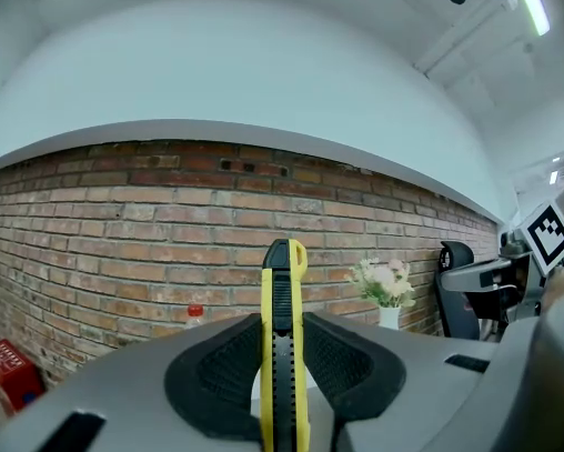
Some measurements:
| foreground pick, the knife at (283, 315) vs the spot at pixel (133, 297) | The knife at (283, 315). |
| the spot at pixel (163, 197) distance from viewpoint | 44.0 centimeters. |
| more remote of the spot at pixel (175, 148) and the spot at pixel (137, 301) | The spot at pixel (175, 148). |
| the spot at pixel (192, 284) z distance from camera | 42.0 centimeters. |
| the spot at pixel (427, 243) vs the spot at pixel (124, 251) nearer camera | The spot at pixel (124, 251). |
